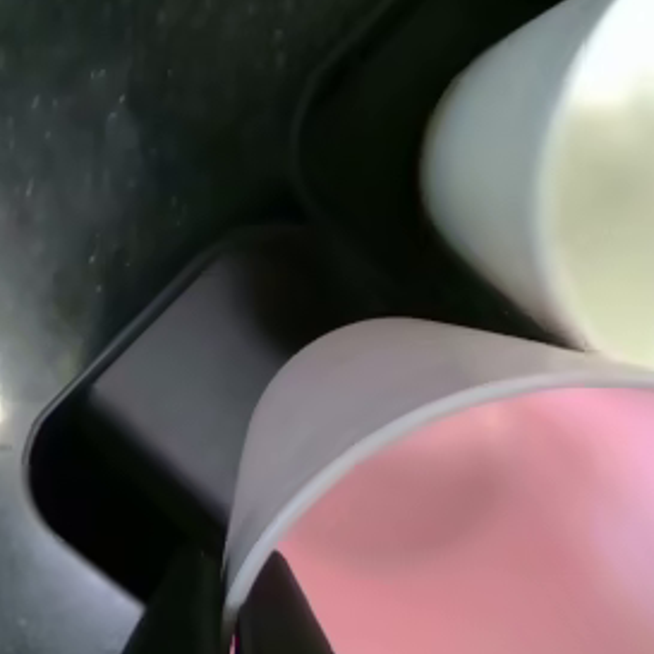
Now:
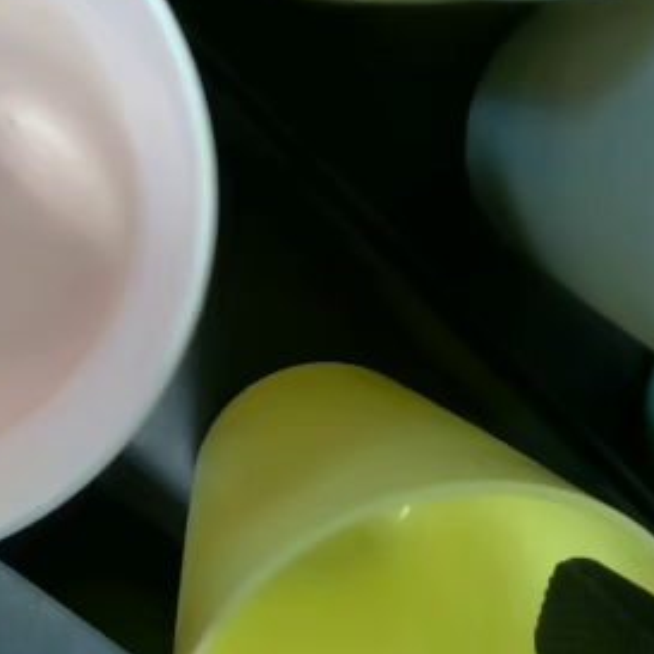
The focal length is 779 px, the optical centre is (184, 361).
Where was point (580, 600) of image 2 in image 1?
on the gripper
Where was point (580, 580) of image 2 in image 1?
on the gripper
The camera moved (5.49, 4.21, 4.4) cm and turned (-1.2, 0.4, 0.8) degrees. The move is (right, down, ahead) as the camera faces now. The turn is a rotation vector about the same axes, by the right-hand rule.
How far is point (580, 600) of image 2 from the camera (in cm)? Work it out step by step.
Match in image 1: it moves with the camera, so can't triangulate
Depth by eye ~ 8.9 cm
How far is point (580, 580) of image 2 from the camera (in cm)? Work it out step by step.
Match in image 1: it moves with the camera, so can't triangulate
Depth by eye ~ 8.9 cm
